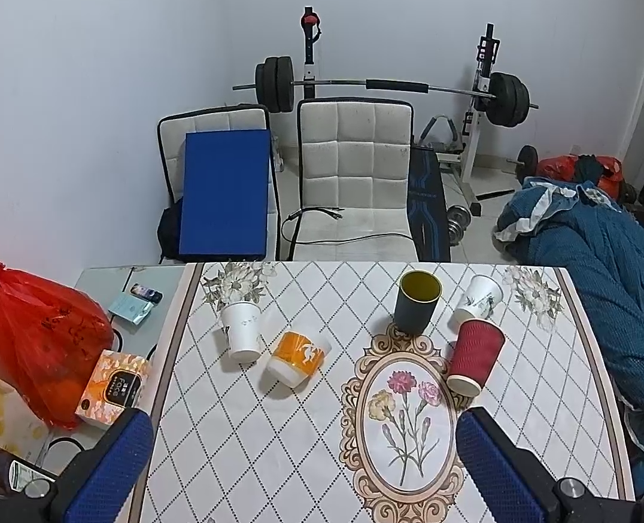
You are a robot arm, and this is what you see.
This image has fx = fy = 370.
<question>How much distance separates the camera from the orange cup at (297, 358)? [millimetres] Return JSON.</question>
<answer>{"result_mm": 528}</answer>
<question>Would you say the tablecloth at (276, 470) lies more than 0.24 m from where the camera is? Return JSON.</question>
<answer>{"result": true}</answer>
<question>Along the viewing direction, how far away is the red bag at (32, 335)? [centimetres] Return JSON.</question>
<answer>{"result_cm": 44.4}</answer>
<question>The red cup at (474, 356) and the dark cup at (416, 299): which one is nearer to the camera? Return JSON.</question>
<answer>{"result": "red cup"}</answer>
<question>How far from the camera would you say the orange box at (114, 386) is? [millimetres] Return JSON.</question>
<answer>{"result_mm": 497}</answer>
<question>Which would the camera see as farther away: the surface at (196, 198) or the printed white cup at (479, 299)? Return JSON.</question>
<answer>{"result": "surface at (196, 198)"}</answer>
